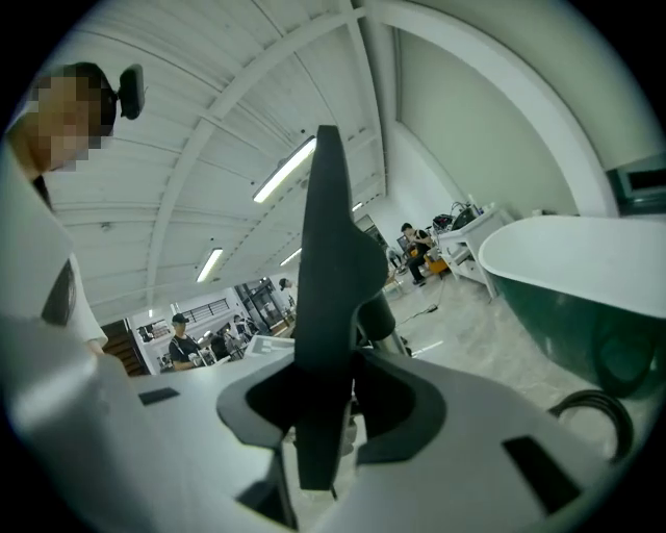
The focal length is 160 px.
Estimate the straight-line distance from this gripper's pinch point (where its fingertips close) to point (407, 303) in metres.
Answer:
2.71

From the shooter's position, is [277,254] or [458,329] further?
[277,254]

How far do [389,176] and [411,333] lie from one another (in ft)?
12.30

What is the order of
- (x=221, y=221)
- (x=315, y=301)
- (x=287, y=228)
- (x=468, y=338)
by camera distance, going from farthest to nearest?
1. (x=287, y=228)
2. (x=221, y=221)
3. (x=468, y=338)
4. (x=315, y=301)

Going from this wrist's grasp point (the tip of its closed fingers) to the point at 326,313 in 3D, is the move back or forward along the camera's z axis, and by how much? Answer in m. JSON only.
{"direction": "back", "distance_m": 0.032}

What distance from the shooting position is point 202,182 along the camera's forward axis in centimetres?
145.4

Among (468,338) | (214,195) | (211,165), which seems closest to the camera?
(468,338)

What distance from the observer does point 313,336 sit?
7.3 cm

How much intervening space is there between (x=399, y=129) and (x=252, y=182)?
2.37 metres

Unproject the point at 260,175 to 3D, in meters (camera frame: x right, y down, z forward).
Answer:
(-1.089, -1.372, 1.987)

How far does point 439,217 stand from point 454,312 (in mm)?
1252

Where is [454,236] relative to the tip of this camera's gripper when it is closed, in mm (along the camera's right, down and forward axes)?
(1249, -384, 1281)

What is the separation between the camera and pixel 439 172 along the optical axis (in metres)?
1.73

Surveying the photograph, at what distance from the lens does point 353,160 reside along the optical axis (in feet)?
9.45

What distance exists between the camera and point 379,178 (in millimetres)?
3830

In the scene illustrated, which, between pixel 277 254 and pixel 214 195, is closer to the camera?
pixel 214 195

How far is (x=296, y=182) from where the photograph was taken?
2608mm

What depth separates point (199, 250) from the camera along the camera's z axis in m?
2.50

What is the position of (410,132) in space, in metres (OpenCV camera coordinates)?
(1.129, -2.028, 1.771)

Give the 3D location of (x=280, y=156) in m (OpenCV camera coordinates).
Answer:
(-0.770, -1.588, 1.885)

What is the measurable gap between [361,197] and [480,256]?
4.07m

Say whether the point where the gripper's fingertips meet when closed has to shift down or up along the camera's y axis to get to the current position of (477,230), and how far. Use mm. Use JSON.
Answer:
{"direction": "up", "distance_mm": 405}

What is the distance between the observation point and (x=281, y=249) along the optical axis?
4.83 metres

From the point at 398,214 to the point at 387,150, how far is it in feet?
6.72

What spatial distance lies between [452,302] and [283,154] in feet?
9.74

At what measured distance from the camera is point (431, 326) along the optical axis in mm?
1522

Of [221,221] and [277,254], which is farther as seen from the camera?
[277,254]
